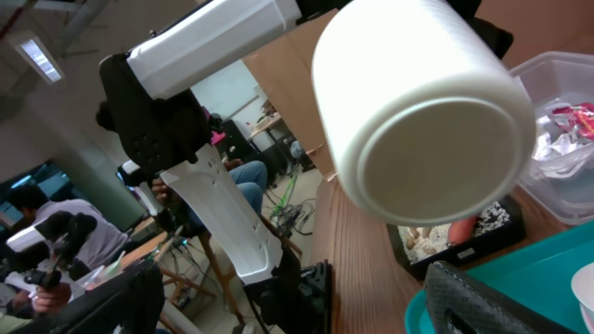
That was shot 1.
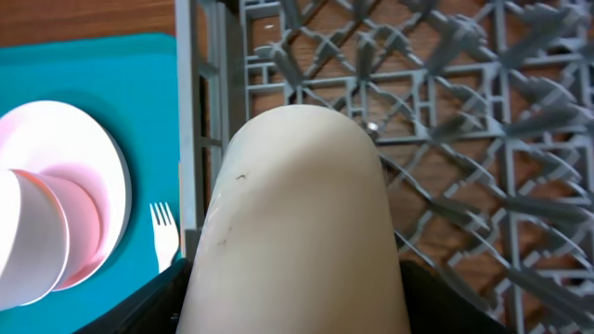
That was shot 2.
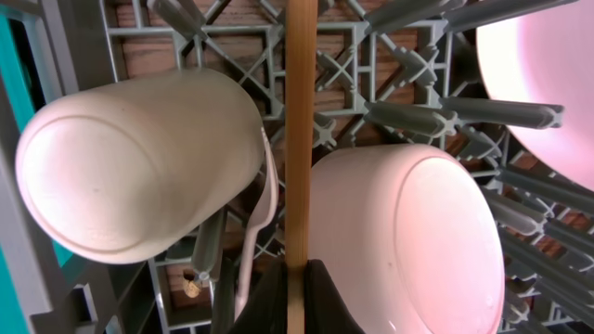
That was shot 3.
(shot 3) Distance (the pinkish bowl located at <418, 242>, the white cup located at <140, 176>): 0.3 feet
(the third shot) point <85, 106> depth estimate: 0.3 feet
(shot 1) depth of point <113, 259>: 6.7 feet
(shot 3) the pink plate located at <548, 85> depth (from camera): 0.5 feet
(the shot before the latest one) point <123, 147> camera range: 1.0 feet
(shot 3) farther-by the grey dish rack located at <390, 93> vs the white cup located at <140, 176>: 0.3 feet
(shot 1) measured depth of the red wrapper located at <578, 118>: 1.5 feet
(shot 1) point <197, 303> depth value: 8.5 feet
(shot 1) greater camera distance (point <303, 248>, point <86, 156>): point <86, 156>
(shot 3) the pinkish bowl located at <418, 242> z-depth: 0.4 feet
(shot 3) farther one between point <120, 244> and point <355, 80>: point <355, 80>
